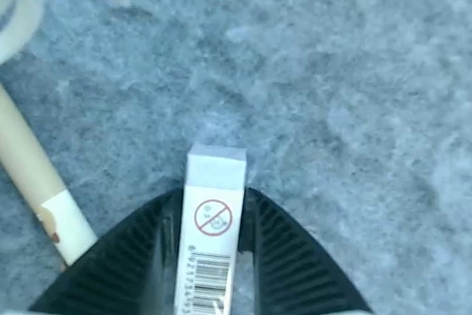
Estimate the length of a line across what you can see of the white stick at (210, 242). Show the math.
True size ≈ 1.5 cm
Endpoints: (179, 239), (237, 245)
Apparent size = √((237 - 179)² + (245 - 239)²) = 58 px
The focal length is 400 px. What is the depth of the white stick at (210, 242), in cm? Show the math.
Depth = focal length · true size / apparent size = 400 · 1.5 / 58 = 10.3 cm
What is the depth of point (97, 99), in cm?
11.7
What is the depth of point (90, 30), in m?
0.113
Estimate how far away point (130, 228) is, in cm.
10.0
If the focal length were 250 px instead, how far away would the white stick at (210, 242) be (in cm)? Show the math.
Depth = focal length · true size / apparent size = 250 · 1.5 / 58 = 6.5 cm
